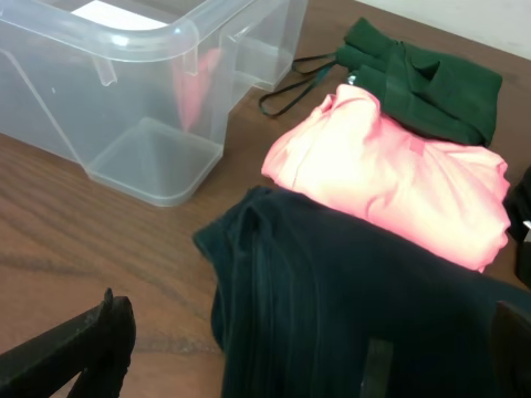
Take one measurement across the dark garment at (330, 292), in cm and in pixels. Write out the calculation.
True size ≈ 17.3 cm
Edges: (217, 292), (527, 292)
Size in pixels = 527 - 217 = 310 px
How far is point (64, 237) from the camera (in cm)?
22.5
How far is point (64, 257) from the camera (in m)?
0.22
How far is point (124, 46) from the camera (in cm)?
16.0
